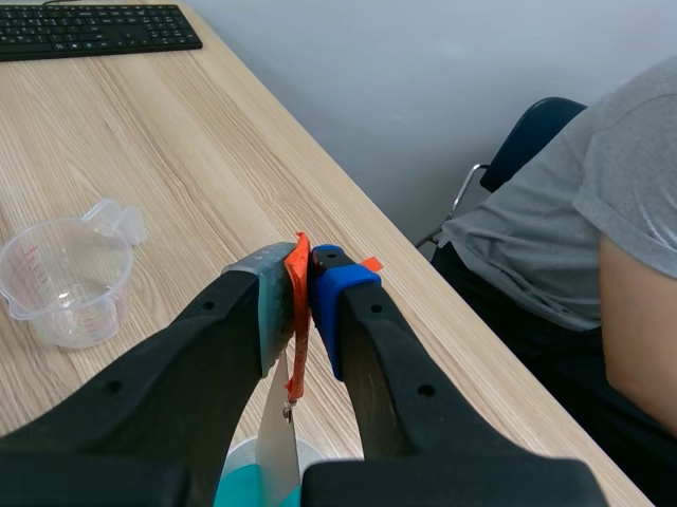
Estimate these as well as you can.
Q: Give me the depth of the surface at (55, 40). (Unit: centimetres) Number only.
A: 58.3
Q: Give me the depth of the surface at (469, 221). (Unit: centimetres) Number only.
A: 80.2
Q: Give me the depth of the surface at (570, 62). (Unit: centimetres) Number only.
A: 78.7
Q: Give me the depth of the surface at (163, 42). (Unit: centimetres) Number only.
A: 65.5
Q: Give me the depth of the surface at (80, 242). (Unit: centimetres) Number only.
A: 36.6
